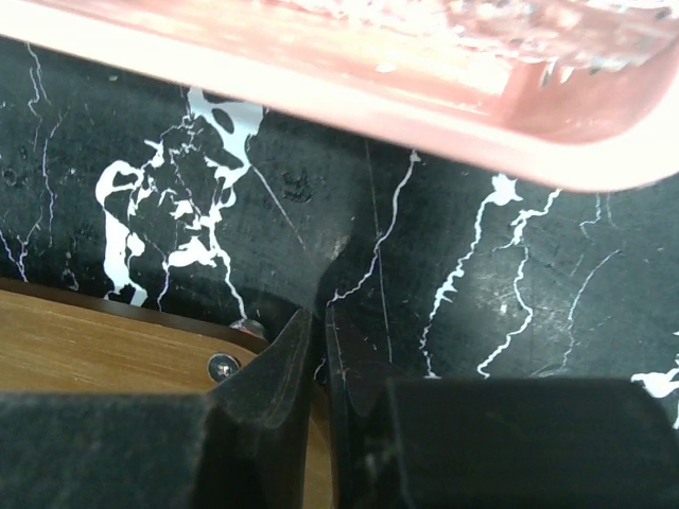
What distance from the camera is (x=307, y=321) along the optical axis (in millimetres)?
134

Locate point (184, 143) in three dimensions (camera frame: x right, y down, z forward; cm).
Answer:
(-5.4, -3.9, 15.9)

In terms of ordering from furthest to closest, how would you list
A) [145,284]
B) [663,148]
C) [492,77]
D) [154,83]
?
[145,284]
[154,83]
[492,77]
[663,148]

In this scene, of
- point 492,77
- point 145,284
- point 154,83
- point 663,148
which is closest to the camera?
point 663,148

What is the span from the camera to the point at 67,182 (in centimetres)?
17.1

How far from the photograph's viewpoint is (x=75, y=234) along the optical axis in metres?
0.176

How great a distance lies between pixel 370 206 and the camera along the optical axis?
0.501 ft

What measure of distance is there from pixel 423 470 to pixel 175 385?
13.6 centimetres

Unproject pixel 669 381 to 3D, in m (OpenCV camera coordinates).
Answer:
(0.106, 0.041, 0.149)

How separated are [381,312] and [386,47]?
0.085 m

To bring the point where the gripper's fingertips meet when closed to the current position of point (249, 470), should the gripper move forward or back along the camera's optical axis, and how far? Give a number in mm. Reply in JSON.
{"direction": "back", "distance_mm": 97}

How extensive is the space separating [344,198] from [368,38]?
0.049m

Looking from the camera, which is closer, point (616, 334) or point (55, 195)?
point (616, 334)

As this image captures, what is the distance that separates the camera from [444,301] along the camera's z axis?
0.512 feet

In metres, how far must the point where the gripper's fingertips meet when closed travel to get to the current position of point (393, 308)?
0.033

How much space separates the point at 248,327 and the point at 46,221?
0.301ft

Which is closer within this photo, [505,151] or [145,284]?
[505,151]

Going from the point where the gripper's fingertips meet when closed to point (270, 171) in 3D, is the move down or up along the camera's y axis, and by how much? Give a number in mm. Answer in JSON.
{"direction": "up", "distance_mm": 47}

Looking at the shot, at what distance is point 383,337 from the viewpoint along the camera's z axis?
16.3cm

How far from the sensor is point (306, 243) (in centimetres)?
16.0

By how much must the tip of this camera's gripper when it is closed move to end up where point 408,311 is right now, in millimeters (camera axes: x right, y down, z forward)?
(37, 0, 10)

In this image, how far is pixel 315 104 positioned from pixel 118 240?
0.447 ft

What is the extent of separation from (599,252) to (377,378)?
0.314 ft

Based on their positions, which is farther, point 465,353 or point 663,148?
point 465,353

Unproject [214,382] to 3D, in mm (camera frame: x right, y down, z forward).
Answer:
(-41, 42, 150)

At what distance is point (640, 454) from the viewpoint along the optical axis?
3.1 centimetres

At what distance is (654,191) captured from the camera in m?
0.136
